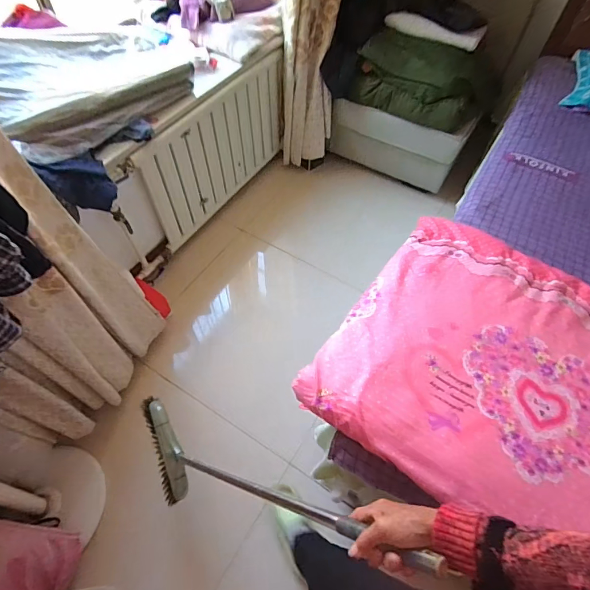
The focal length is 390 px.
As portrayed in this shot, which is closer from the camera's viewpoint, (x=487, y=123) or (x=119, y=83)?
(x=119, y=83)

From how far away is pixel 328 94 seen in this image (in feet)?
5.882

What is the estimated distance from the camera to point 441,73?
5.111ft

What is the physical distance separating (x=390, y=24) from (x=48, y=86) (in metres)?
1.320

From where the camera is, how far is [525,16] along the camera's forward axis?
66.78 inches

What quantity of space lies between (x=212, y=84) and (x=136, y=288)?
870mm

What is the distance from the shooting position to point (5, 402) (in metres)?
1.072

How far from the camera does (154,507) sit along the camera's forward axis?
125.4 centimetres

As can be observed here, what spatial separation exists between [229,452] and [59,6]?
183.9 cm

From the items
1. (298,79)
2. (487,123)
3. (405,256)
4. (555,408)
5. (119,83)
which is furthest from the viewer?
(487,123)

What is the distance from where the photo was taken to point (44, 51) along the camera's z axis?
4.111ft

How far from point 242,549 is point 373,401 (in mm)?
827

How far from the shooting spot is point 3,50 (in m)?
1.159

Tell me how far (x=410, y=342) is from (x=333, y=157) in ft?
4.758

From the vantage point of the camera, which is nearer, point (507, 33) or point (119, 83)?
point (119, 83)

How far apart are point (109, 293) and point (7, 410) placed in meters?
0.423

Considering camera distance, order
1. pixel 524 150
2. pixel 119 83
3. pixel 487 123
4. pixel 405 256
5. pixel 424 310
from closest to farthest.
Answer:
pixel 424 310
pixel 405 256
pixel 119 83
pixel 524 150
pixel 487 123

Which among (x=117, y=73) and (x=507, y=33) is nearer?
(x=117, y=73)

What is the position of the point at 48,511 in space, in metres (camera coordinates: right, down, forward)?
(-0.758, 0.668, 1.186)

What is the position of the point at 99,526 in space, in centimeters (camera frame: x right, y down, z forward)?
(-61.1, 72.6, 120.8)

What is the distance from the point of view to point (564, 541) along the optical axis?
1.249 feet

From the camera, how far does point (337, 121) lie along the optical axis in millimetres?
1891

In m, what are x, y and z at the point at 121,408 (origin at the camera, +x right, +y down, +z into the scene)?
(-0.612, 0.400, 1.355)
